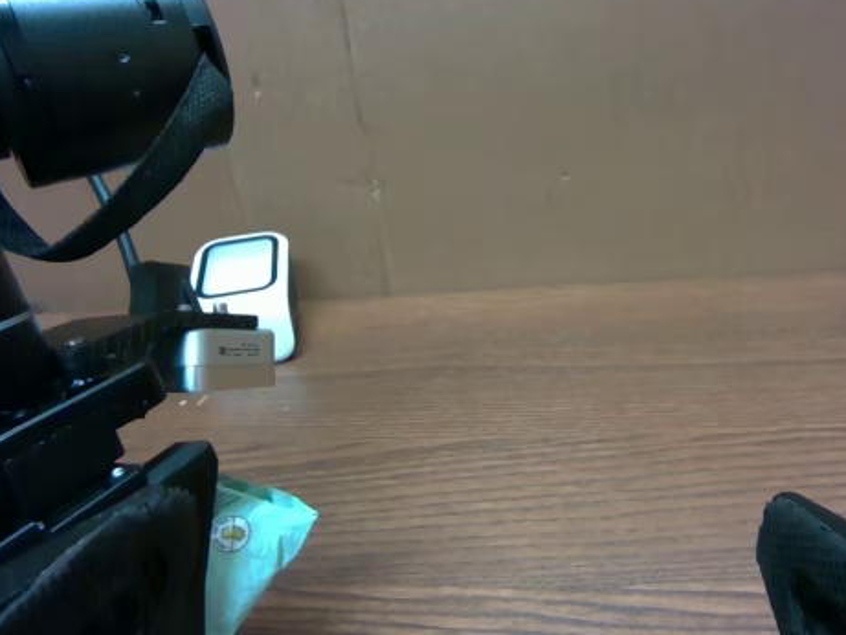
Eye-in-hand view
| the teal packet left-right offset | Left 7 cm |
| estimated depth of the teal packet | 21 cm |
